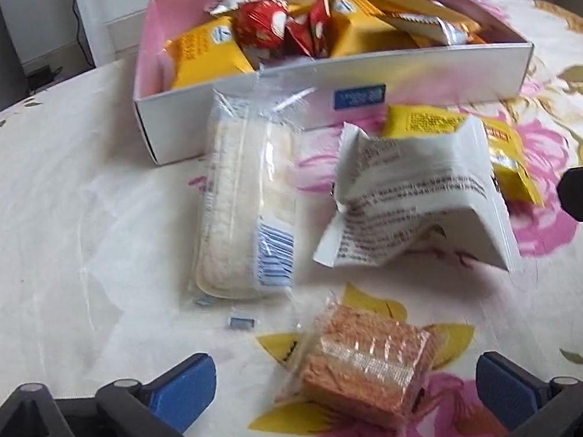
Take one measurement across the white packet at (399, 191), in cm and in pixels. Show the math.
Real span ≈ 7.6 cm
Edge pixels: (334, 190), (500, 193)
Span in the image = sqrt((500 - 334)^2 + (193 - 190)^2) = 166 px
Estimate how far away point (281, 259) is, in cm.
18.1
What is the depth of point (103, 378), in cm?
15.9
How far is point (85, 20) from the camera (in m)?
0.584
